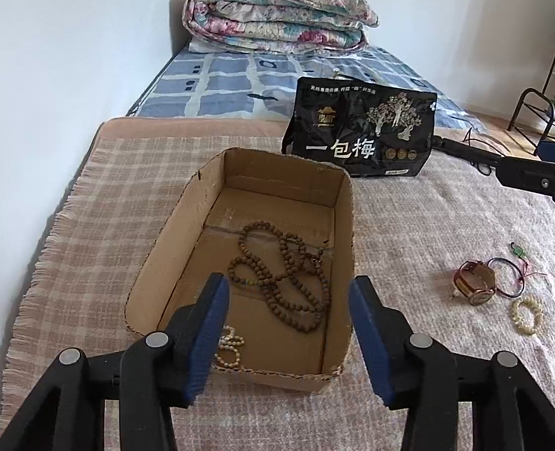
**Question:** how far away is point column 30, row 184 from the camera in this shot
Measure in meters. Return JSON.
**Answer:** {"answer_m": 0.295}

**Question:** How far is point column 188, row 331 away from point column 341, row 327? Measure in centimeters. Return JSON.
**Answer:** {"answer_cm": 18.0}

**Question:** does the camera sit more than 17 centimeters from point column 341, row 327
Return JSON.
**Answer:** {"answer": true}

